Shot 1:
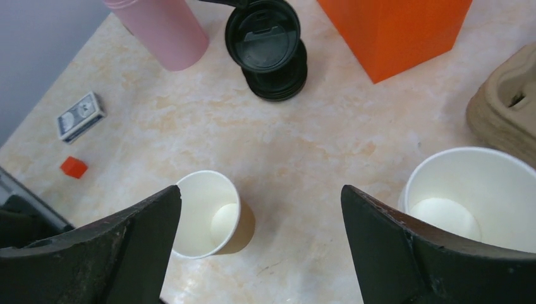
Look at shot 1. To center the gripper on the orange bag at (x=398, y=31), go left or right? Right
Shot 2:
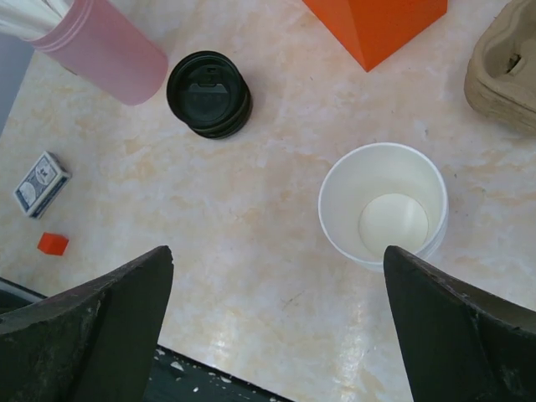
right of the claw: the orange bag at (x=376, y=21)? Yes
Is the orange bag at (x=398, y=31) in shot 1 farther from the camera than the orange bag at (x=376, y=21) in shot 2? No
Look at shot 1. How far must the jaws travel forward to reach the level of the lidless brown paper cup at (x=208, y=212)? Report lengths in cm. About 9 cm
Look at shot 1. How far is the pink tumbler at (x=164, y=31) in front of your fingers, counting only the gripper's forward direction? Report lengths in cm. About 34 cm
